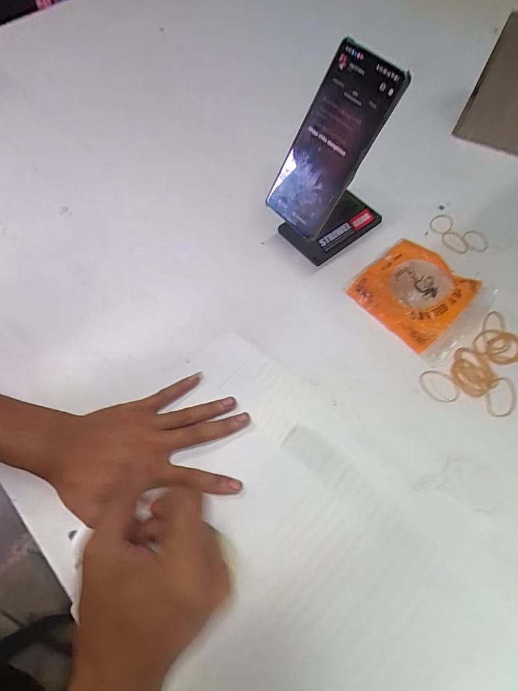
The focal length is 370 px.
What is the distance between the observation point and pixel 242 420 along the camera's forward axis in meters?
0.365

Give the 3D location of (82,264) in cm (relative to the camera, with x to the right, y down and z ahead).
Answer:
(-24.8, -11.4, 52.5)

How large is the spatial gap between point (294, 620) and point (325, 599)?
0.093 feet

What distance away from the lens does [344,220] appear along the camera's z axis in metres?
0.492

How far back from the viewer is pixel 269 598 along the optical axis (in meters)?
0.298

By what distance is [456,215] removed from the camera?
1.628ft

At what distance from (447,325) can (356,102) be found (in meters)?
0.237

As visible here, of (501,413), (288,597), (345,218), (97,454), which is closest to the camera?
(288,597)

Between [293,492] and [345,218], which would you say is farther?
[345,218]

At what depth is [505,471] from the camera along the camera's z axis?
1.155 feet

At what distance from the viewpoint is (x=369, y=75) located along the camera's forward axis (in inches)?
12.72

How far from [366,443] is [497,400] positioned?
0.152 metres

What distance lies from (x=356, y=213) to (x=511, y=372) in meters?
0.267

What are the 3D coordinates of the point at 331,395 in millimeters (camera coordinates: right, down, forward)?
(76, 53, 392)

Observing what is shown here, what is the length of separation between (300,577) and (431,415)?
0.199 metres

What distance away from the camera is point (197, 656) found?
280 millimetres

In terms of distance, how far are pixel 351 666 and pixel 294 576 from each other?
0.068 m

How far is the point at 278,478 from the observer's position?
0.341 metres

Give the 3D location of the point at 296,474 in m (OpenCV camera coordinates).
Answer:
(0.034, 0.117, 0.340)

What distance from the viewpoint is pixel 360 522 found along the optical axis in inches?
12.32

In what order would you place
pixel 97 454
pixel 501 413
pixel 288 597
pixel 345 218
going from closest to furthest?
1. pixel 288 597
2. pixel 97 454
3. pixel 501 413
4. pixel 345 218

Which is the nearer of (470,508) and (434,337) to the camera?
(470,508)

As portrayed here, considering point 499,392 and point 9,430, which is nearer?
point 9,430
